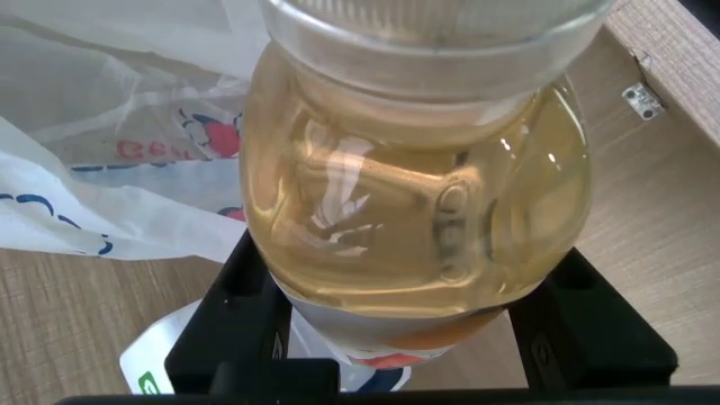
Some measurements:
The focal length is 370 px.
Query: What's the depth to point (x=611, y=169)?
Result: 12.7 in
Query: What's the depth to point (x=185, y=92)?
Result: 11.0 in
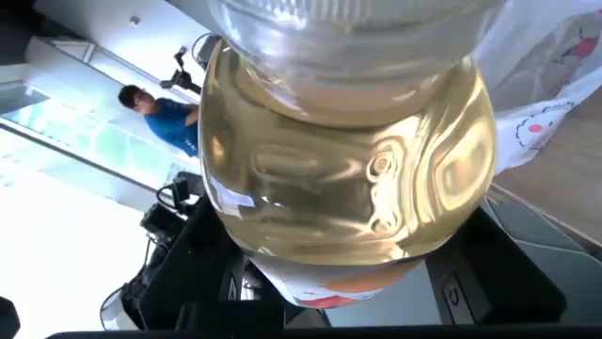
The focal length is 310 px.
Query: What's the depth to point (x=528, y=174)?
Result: 18.0 in
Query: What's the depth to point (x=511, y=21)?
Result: 17.4 in
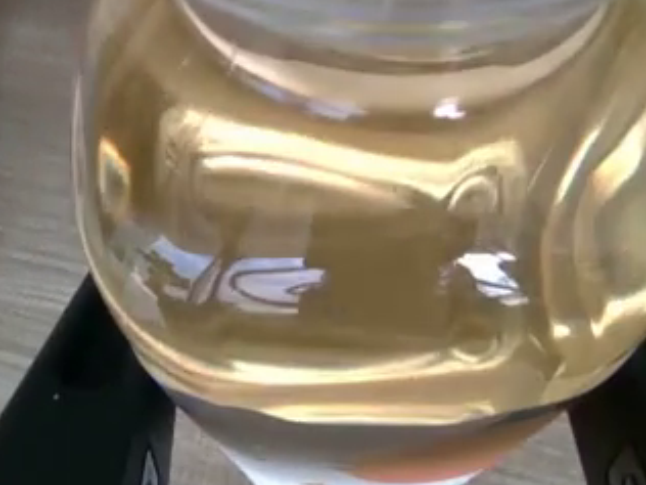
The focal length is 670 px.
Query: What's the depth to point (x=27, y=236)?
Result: 8.7 in
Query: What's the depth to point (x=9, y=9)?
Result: 10.4 in
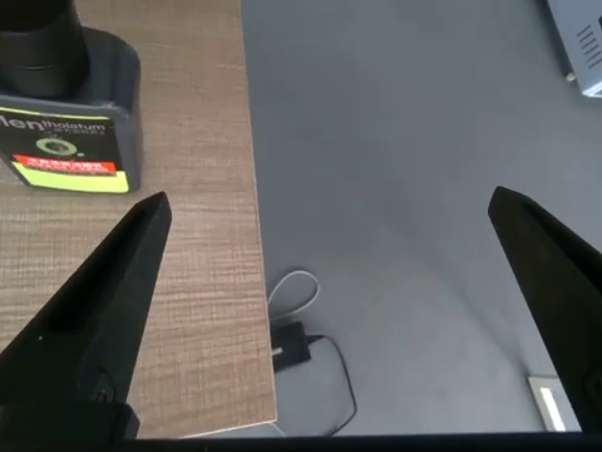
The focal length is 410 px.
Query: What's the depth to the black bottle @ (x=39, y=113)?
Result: 6.1 in
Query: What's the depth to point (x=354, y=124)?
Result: 48.6 in
